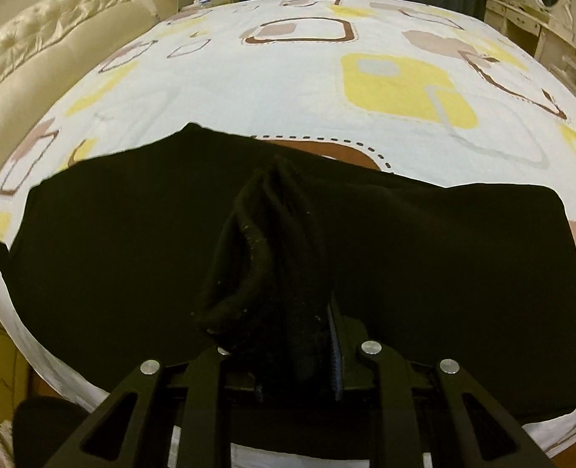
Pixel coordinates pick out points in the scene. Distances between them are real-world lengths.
### What is the distance between the spot at pixel (501, 290) and the spot at pixel (507, 295), measured point to point?
0.6 cm

### Which has the lower depth value, the spot at pixel (244, 449) or the spot at pixel (483, 56)?
the spot at pixel (244, 449)

### Which is the more distant of the spot at pixel (121, 196) and the spot at pixel (501, 290)?
the spot at pixel (121, 196)

### Compute the norm of the vector from the spot at pixel (395, 196) to the spot at pixel (244, 449).
18.3 cm

### Tell me the distance from the camera to the spot at pixel (180, 219).
18.3 cm

### How much distance separates the camera from the spot at pixel (395, 196)?
15.3 cm

### Distance of the spot at pixel (507, 295) from the lens?
10.7 cm

